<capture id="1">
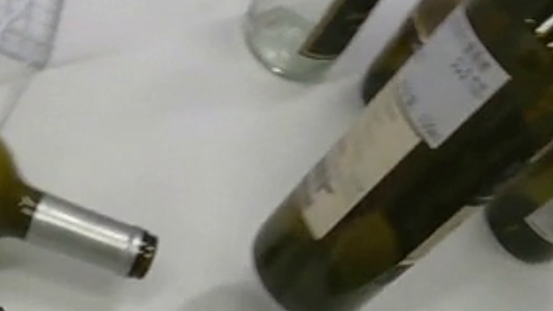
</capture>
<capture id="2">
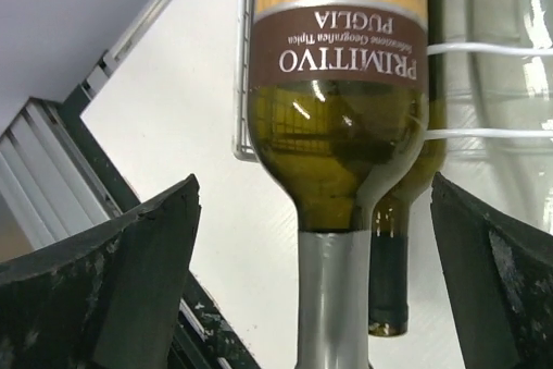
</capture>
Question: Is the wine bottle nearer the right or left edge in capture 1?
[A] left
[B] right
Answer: [B] right

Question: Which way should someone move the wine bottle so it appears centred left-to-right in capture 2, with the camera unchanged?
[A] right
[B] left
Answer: [B] left

